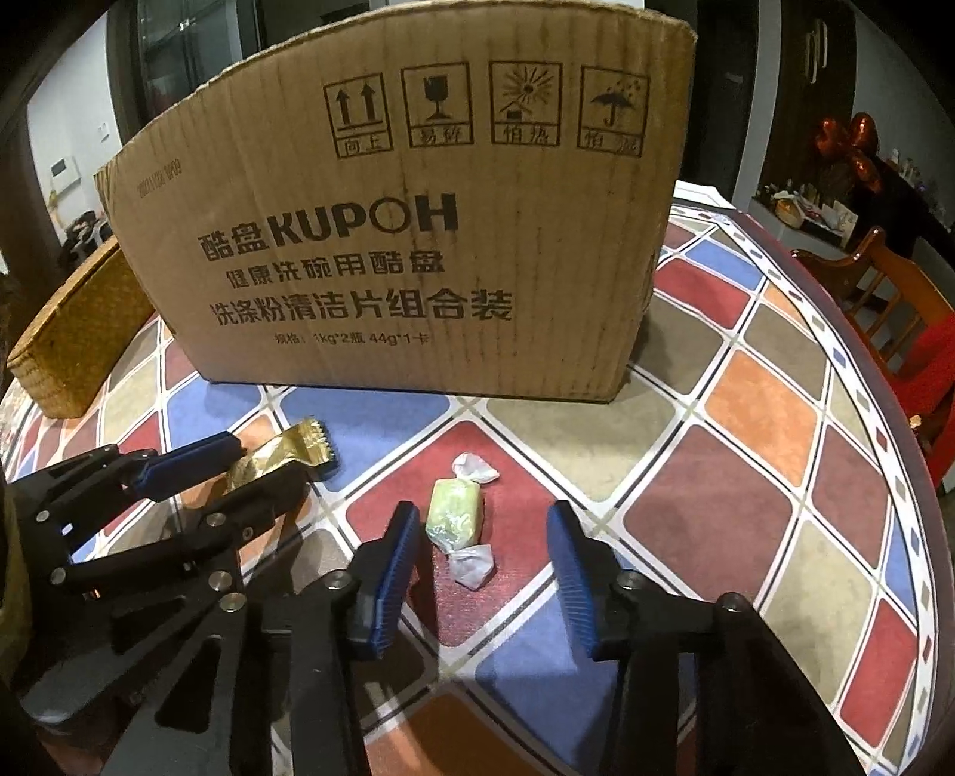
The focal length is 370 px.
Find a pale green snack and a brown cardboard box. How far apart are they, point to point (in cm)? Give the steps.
Pale green snack: at (452, 523), depth ≈ 12.1 cm
Brown cardboard box: at (429, 195), depth ≈ 8.9 cm
Offset across the image ≈ 9.8 cm
Depth offset = 12.1 - 8.9 = 3.2 cm
Straight-line distance = sqrt(offset across the image^2 + depth offset^2) = sqrt(9.8^2 + 3.2^2) = 10.3 cm
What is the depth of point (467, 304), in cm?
12.1
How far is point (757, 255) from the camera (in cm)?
27.0
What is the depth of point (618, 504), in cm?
13.2
